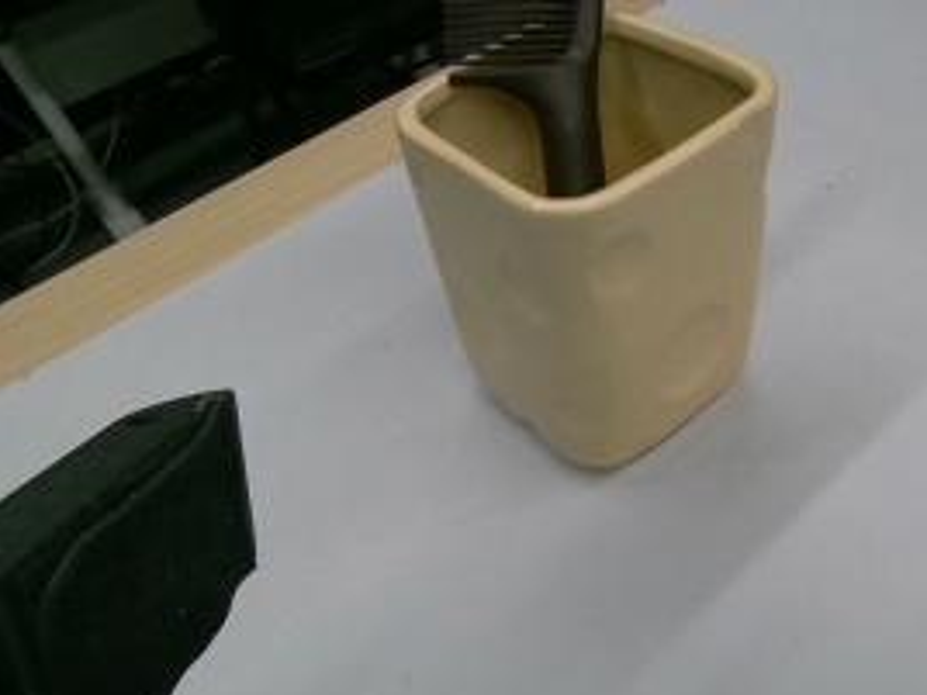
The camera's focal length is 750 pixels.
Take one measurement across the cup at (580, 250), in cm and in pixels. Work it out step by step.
True span ≈ 9.9 cm
Opposite edges: (450, 302), (762, 180)
Span in the image = √((762 - 450)² + (302 - 180)²) = 335 px
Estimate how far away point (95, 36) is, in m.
1.34
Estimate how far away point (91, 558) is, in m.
0.07
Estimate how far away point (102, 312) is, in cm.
37.3
